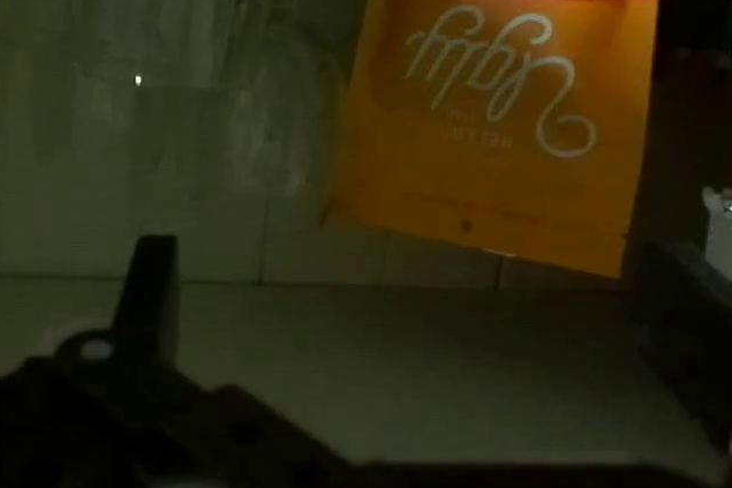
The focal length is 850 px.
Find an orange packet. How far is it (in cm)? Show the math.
Pixel: (499, 87)
Opposite edges: (365, 12), (650, 63)
Size in the image = √((650 - 365)² + (63 - 12)²) = 290 px
True size ≈ 12.4 cm
Depth = focal length · true size / size in the image = 850 · 12.4 / 290 = 36.3 cm
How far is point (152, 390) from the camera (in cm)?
10.3
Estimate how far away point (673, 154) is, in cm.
55.6
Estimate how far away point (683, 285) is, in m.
0.142
